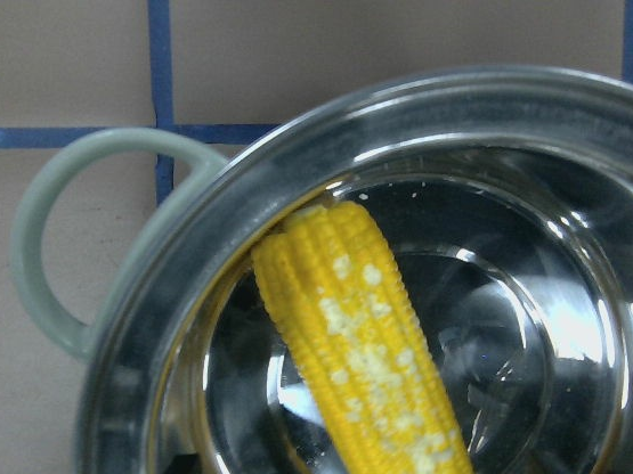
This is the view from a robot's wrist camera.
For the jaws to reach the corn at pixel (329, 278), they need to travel 0.9 cm left, 5.4 cm up and 2.6 cm forward.
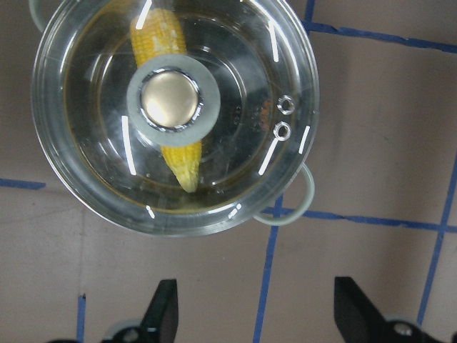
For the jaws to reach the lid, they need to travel 4.8 cm left, 9.3 cm up and 7.0 cm forward.
